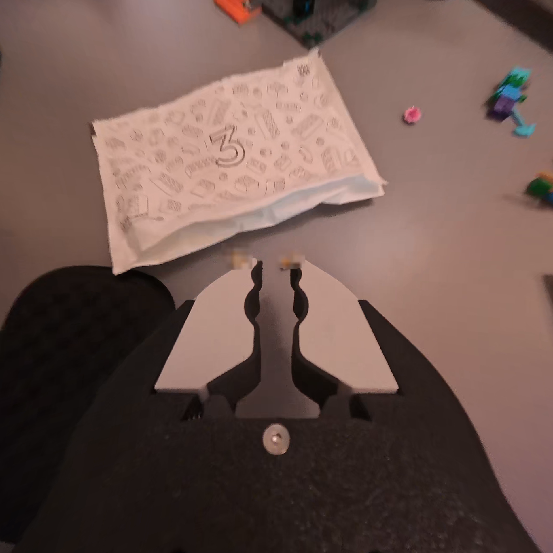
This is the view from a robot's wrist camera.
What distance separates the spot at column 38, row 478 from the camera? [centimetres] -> about 14.8 centimetres
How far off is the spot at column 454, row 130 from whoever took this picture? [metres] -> about 0.219 metres
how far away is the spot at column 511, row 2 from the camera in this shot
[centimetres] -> about 25.1 centimetres
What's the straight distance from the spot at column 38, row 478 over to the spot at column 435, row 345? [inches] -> about 11.3 inches
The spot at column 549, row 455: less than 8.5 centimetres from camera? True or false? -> false
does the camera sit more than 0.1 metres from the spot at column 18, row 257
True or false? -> true
